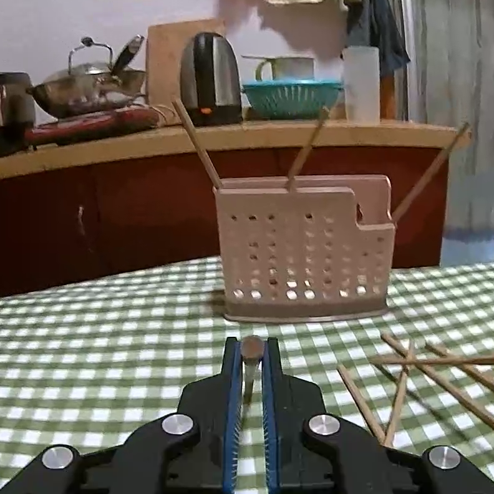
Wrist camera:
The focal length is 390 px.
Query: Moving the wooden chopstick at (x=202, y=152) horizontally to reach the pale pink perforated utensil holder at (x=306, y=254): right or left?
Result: Right.
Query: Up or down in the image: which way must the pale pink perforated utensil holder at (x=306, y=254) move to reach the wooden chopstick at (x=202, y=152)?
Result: Up.
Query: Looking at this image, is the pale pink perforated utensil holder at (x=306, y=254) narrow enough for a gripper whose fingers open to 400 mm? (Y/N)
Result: Y.
